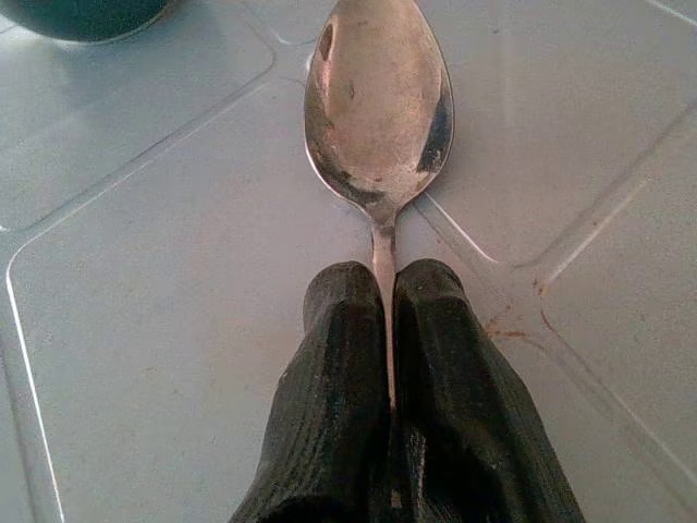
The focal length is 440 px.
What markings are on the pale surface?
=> Raised or grooved lines and reddish-brown stains
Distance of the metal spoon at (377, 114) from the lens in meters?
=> 0.118
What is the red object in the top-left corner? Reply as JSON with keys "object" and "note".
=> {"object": "a rounded item, only partly in view", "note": "it is dark teal green, not red"}
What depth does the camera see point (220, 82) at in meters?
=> 0.139
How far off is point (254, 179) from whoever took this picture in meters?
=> 0.122
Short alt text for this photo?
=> Black gripper fingers holding a metal spoon
